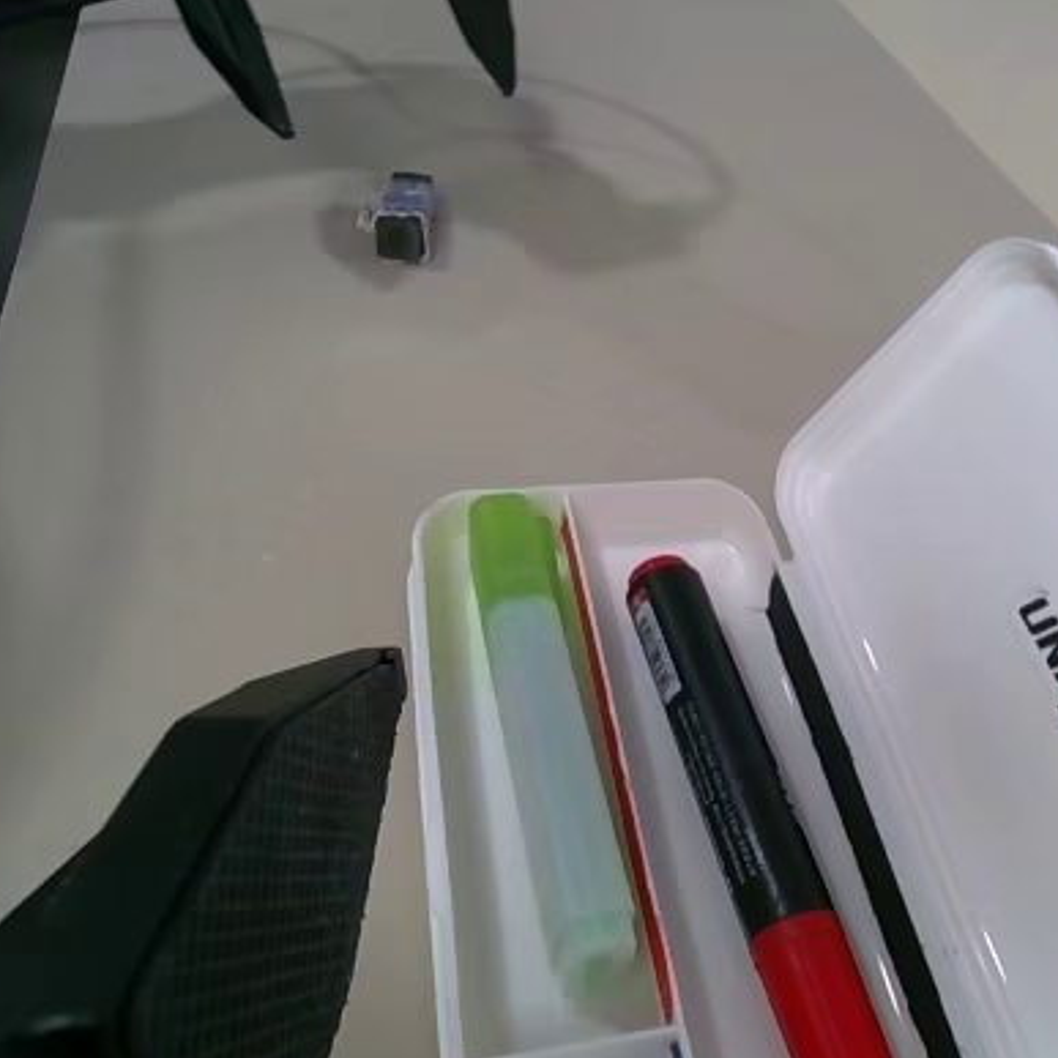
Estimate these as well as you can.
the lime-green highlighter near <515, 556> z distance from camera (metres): 0.247
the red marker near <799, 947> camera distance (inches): 7.9
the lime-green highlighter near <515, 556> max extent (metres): 0.115
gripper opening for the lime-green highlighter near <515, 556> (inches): 0.7
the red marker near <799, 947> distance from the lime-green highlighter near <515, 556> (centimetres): 10.7
